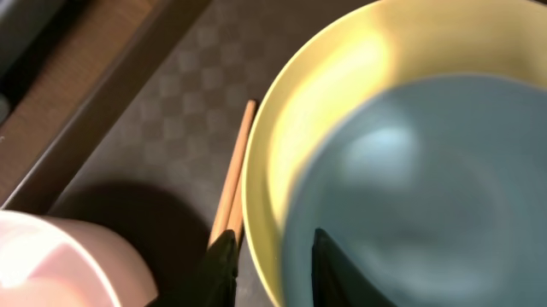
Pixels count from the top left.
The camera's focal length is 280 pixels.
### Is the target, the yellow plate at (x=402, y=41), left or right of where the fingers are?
right

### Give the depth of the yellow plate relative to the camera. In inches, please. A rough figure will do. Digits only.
5

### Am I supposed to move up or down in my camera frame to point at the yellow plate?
up

